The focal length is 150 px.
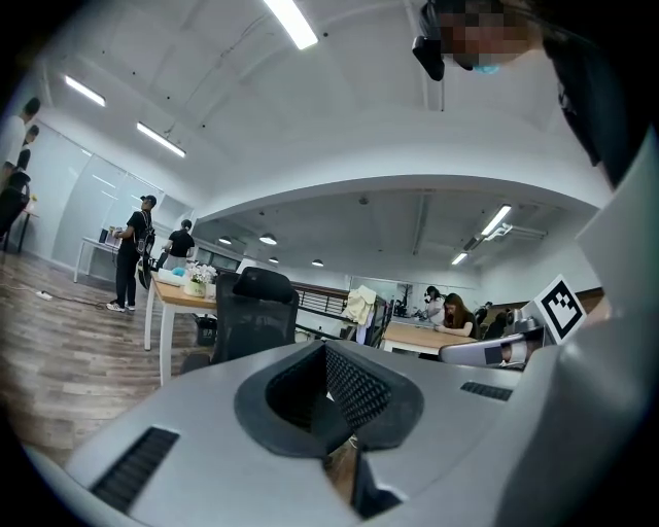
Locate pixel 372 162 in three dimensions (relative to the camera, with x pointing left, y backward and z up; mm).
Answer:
(-507, -1512, 1129)

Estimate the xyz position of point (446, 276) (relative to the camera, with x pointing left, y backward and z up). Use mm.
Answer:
(-4794, -5315, -523)

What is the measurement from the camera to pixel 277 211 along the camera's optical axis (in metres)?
4.557

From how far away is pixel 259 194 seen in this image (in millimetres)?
2262

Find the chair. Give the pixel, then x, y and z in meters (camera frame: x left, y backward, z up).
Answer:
[255, 313], at (0.389, -0.790, -0.276)

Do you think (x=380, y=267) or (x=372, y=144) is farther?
(x=380, y=267)

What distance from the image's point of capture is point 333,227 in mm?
5028

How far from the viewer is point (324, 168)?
1.794m

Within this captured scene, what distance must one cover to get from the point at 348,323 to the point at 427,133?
90.31 inches

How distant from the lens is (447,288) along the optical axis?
5.169 m

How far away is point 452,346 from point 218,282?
3.044 ft

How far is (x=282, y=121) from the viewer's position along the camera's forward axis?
2199 millimetres

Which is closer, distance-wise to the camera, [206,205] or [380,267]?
[206,205]

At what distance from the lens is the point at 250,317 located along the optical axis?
2.488 feet

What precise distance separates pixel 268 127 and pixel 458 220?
5.042 metres

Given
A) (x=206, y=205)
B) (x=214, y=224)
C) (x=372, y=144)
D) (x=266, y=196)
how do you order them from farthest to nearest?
(x=214, y=224)
(x=206, y=205)
(x=266, y=196)
(x=372, y=144)

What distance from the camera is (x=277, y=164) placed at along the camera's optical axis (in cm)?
233.8

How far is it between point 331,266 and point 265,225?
3.228m
